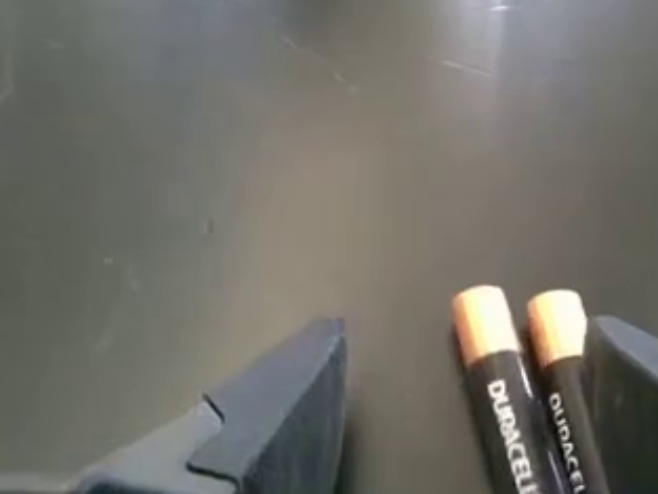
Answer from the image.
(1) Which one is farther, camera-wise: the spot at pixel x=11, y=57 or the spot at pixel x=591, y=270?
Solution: spot at pixel x=11, y=57
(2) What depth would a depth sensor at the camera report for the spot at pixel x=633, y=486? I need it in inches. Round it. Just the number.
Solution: 3
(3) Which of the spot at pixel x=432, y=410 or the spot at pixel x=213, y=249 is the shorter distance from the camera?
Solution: spot at pixel x=432, y=410
